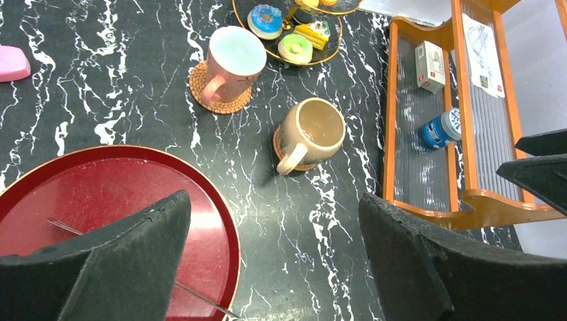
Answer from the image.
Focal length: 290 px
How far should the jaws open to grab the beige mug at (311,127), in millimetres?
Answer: about 108mm
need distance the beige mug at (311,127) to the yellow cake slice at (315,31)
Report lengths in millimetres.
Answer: about 221mm
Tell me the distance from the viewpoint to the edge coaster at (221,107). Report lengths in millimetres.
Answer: about 485mm
